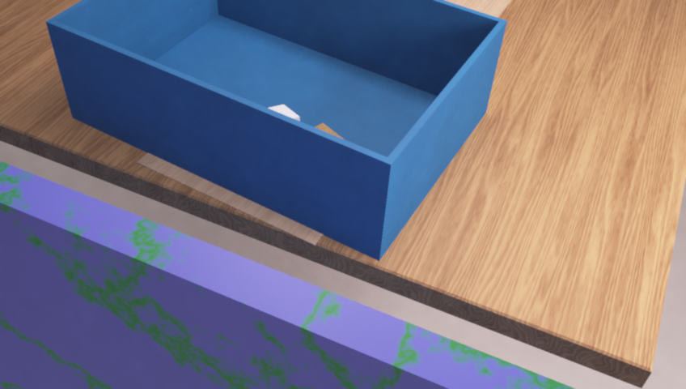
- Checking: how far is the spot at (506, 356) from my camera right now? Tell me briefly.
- Roughly 1448 mm.
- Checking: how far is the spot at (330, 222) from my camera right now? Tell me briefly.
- Roughly 673 mm.
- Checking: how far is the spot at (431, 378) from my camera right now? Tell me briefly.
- Roughly 260 mm.
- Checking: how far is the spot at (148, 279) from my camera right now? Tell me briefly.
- Roughly 300 mm.
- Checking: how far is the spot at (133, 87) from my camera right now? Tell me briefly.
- Roughly 703 mm.
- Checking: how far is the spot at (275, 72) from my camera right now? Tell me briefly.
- Roughly 867 mm.
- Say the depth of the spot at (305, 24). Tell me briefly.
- Roughly 885 mm.
